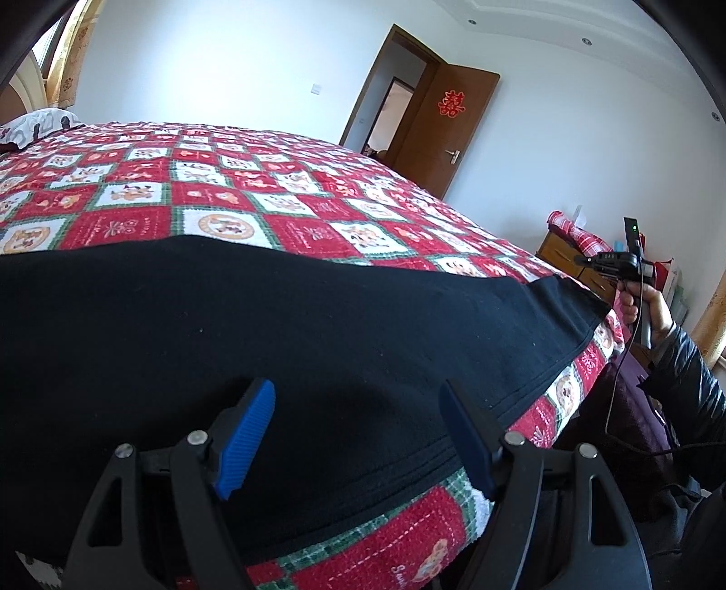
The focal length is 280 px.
Estimate depth: the black fabric pants at (x=272, y=327).
(A) 13.4 cm
(B) 20.9 cm
(A)

please estimate depth for the point at (x=252, y=489)
(A) 13.7 cm
(B) 22.9 cm
(C) 8.1 cm
(D) 38.5 cm
(C)

i need the depth for the point at (x=435, y=431)
(A) 12.9 cm
(B) 22.0 cm
(C) 37.4 cm
(A)

